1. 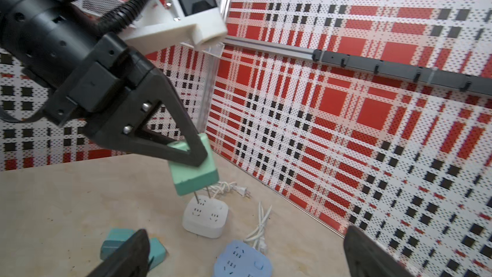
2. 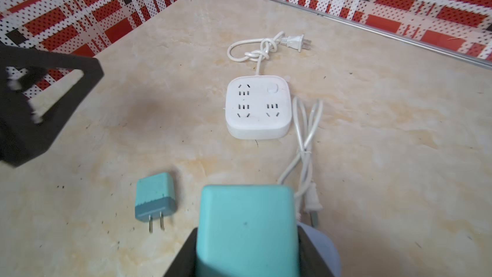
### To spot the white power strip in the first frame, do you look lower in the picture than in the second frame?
yes

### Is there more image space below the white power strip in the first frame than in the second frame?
no

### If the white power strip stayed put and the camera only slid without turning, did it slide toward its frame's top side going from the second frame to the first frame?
yes

